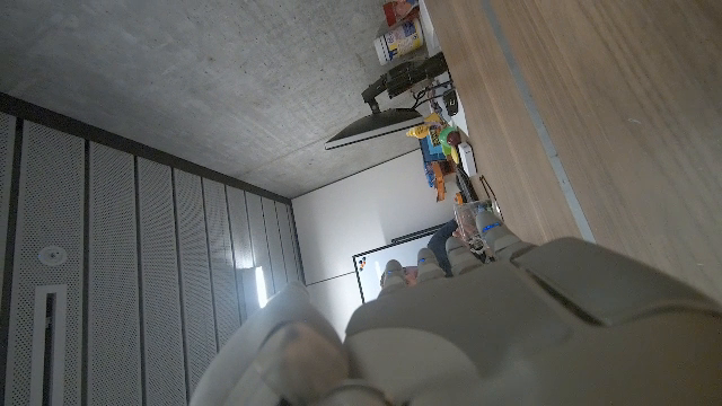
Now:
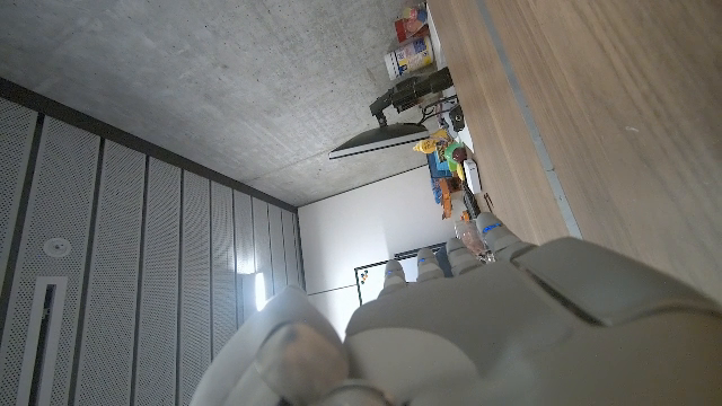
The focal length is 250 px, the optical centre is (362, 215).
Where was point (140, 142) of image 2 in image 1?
[126, 142]
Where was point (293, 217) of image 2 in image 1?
[288, 208]
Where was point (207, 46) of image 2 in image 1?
[190, 39]
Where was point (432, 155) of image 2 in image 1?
[425, 139]
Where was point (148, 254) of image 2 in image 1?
[146, 256]
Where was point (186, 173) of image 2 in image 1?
[176, 171]
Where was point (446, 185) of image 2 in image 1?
[439, 168]
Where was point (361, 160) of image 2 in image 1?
[354, 148]
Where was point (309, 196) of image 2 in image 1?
[303, 187]
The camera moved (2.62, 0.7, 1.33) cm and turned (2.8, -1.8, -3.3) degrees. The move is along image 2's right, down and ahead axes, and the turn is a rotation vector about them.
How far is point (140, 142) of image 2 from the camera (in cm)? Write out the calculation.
Same point in image 1: (126, 142)
Lens distortion: small
With the camera's turn undone = (126, 142) rotated by (-2.8, 1.8, 3.3) degrees = (148, 144)
Shift in x = 148 - 140 = 8 px, too small to triangulate
Estimated depth ~ 138.8 cm
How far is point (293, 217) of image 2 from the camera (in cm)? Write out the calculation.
Same point in image 1: (288, 208)
Lens distortion: small
With the camera's turn undone = (288, 208) rotated by (-2.8, 1.8, 3.3) degrees = (297, 216)
Shift in x = 297 - 293 = 4 px, too small to triangulate
Estimated depth ~ 264.1 cm
